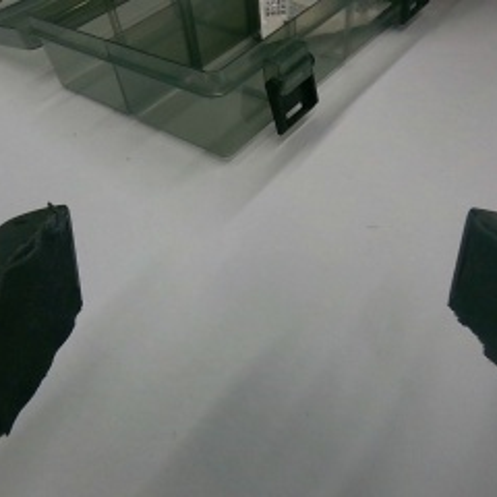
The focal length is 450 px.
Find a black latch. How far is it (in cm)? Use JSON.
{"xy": [290, 81], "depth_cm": 18.5}
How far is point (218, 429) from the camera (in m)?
0.123
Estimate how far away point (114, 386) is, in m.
0.135
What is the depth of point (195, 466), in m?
0.117
